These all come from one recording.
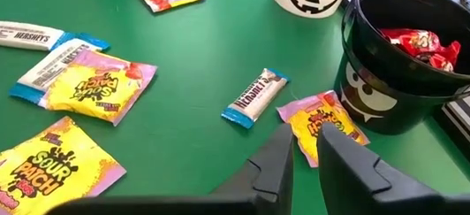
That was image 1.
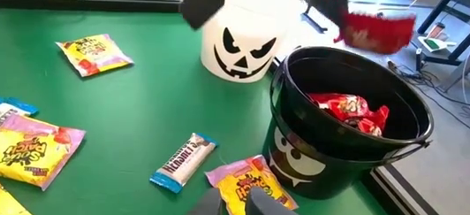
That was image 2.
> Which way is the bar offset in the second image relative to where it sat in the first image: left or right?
left
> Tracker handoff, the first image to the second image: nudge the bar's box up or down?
down
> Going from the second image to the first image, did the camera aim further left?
yes
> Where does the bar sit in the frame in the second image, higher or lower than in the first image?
lower
